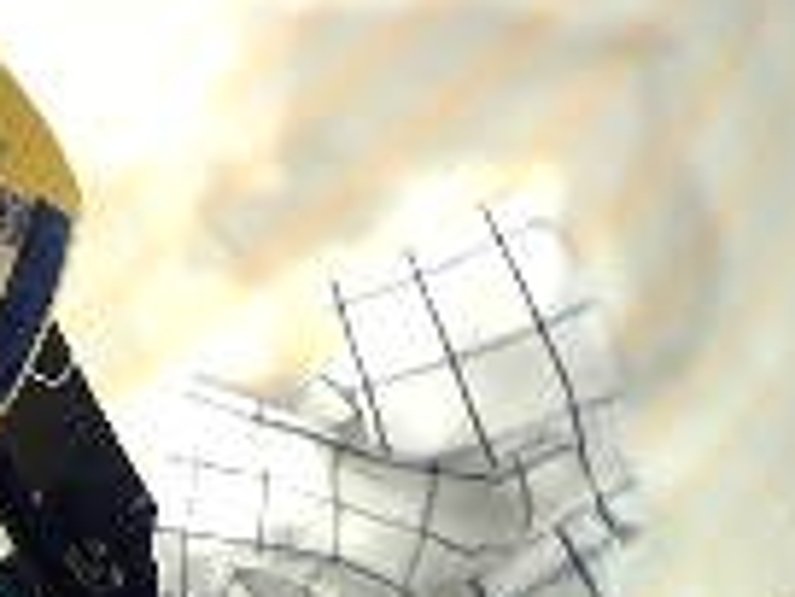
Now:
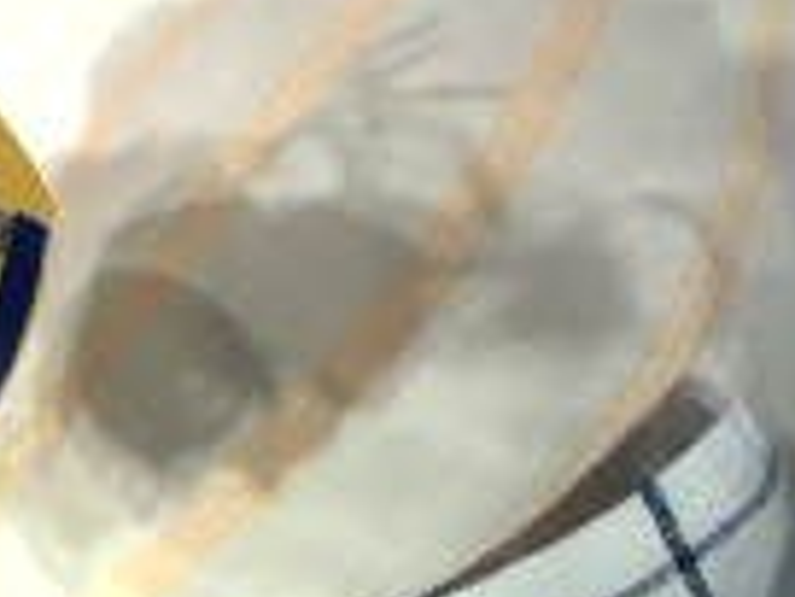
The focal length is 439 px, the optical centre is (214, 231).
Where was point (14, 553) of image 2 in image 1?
[208, 248]
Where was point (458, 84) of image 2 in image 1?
[448, 68]
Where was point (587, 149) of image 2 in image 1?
[492, 105]
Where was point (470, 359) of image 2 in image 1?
[430, 168]
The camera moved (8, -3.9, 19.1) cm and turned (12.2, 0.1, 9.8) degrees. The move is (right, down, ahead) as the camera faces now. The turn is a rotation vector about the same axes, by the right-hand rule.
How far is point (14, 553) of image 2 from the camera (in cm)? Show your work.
Same point in image 1: (208, 248)
Lens distortion: too large to triangulate
Estimated depth ≈ 13.5 cm
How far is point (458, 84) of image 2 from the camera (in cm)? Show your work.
Same point in image 1: (448, 68)
Lens distortion: too large to triangulate
Estimated depth ≈ 11.7 cm
